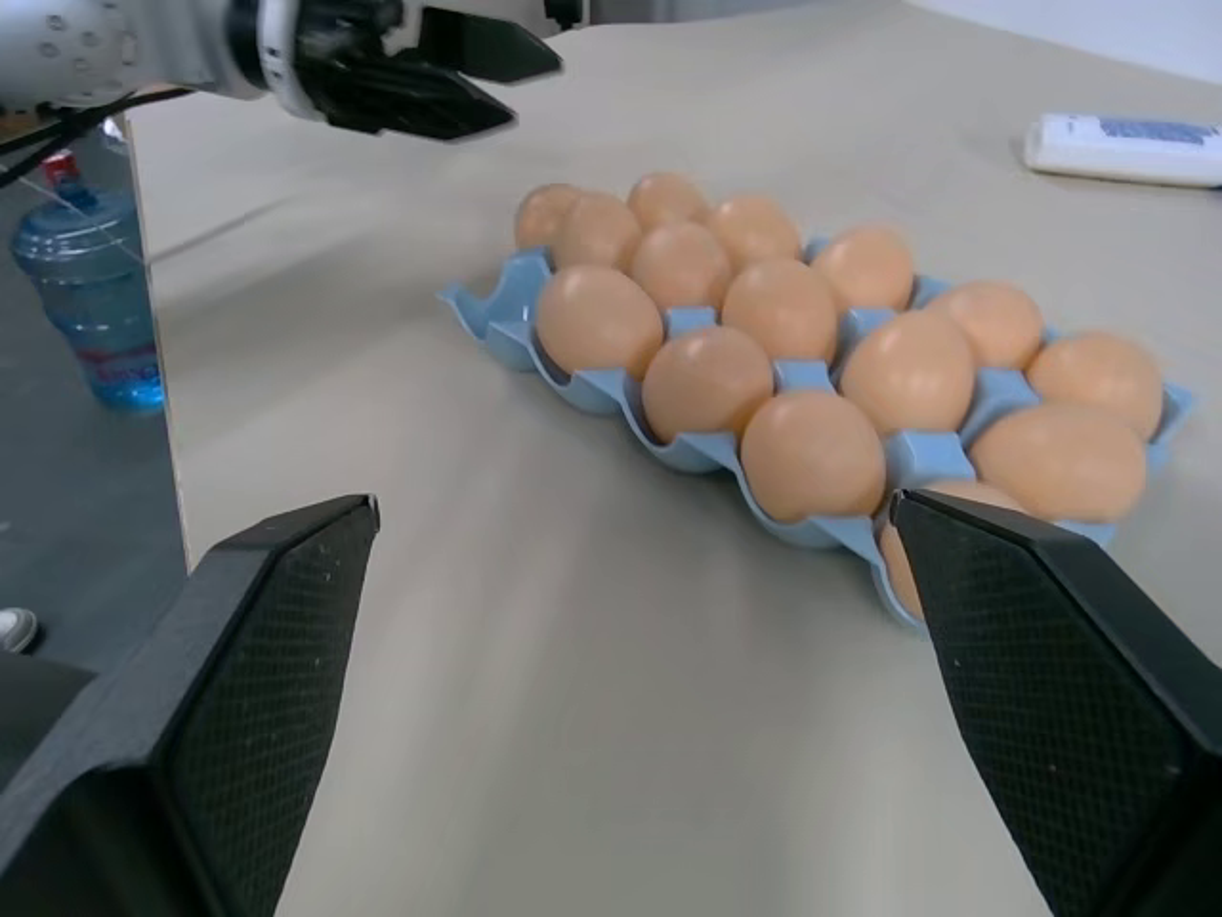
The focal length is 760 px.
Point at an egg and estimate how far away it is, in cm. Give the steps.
Position in the image: (711, 373)
Endpoints: (643, 388), (772, 378)
Size in the image = √((772 - 643)² + (388 - 378)²) = 129 px
Physical size ≈ 4.4 cm
Distance = focal length · physical size / size in the image = 760 · 4.4 / 129 = 25.9 cm
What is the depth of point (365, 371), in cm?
32.6
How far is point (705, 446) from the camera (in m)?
0.24
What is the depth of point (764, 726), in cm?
20.0
